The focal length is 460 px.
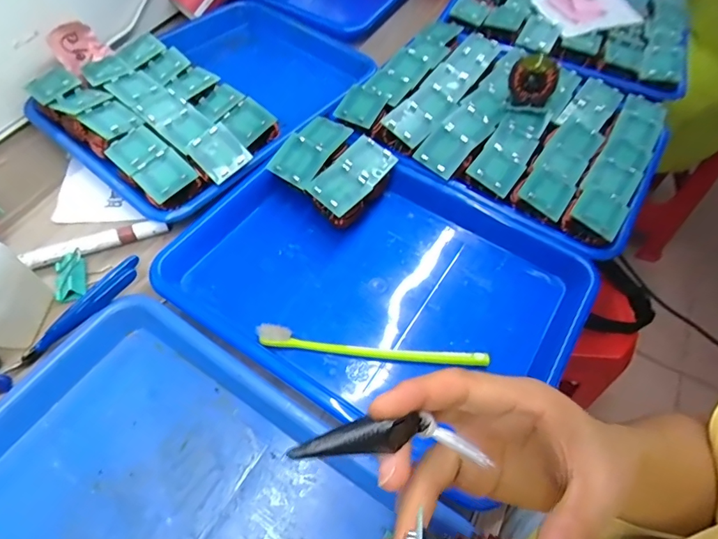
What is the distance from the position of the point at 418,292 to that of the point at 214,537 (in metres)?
0.244

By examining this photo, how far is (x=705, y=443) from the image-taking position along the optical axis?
0.319 metres

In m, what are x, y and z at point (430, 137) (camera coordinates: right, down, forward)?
(0.072, -0.134, 0.463)

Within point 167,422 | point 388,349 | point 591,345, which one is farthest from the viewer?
point 591,345

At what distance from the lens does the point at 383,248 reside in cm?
44.3

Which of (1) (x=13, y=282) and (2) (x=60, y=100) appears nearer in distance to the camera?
(1) (x=13, y=282)

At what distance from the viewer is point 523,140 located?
19.00 inches

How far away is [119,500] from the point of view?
309mm

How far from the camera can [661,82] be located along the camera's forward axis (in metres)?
0.575

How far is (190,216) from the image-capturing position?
431 mm

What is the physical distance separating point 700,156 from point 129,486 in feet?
4.140

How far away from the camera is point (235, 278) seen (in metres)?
0.411

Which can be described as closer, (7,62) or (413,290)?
(413,290)

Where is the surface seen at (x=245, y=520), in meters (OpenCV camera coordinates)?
(-0.076, 0.169, 0.307)

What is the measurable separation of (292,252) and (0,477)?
0.885ft

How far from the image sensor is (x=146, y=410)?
1.119ft

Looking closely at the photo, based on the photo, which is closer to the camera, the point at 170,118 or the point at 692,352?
the point at 170,118

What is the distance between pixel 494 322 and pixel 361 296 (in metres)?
0.121

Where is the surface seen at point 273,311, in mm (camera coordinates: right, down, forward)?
(-73, 36, 391)

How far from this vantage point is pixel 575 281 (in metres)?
0.420

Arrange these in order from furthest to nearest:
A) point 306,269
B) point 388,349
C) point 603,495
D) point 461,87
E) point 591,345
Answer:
point 591,345 > point 461,87 > point 306,269 > point 388,349 > point 603,495

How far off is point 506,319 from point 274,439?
222 millimetres

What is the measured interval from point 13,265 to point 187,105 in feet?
0.737
